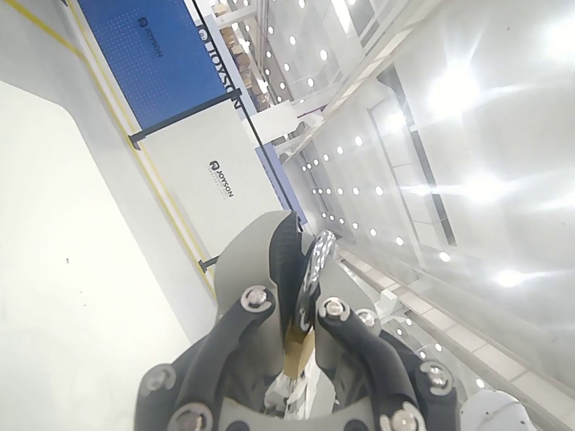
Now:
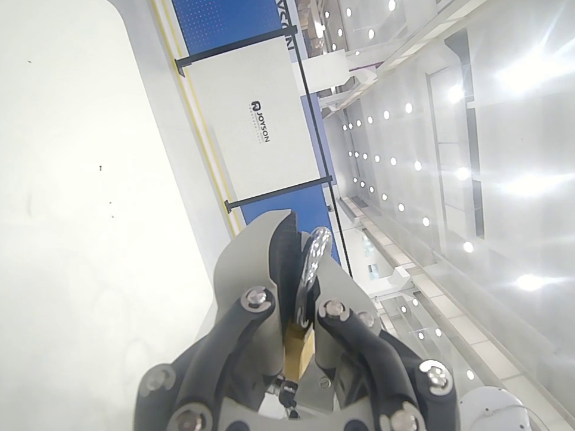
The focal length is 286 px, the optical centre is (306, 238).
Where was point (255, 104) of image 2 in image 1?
[214, 164]
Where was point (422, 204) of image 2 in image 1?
[392, 226]
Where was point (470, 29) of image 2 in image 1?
[397, 64]
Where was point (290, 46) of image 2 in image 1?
[237, 105]
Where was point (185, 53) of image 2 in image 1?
[138, 128]
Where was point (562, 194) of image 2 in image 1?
[514, 191]
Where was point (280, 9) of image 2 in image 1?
[223, 74]
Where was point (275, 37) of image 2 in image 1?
[222, 101]
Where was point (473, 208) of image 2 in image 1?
[439, 219]
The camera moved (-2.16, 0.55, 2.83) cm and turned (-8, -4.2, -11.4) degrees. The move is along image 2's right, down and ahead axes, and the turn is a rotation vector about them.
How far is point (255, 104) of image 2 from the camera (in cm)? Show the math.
Match in image 1: (214, 164)
Lens distortion: small
Without the rotation = (214, 164) rotated by (8, 4.2, 11.4) degrees = (253, 106)
Disparity in x = 253 - 255 = -2 px, too small to triangulate
Depth by eye ≈ 277.8 cm
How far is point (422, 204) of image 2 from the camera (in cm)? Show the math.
Match in image 1: (392, 226)
Lens distortion: small
Without the rotation = (392, 226) rotated by (8, 4.2, 11.4) degrees = (421, 205)
Disparity in x = 421 - 422 = -1 px, too small to triangulate
Depth by eye ≈ 654.2 cm
